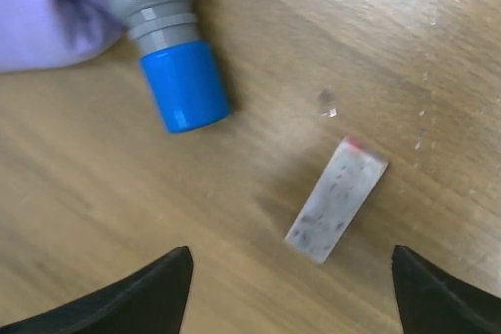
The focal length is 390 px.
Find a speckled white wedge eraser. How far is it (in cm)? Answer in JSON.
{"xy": [355, 168], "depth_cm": 15.4}
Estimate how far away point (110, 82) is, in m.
0.19
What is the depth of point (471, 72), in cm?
14.0
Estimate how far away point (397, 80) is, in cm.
14.8
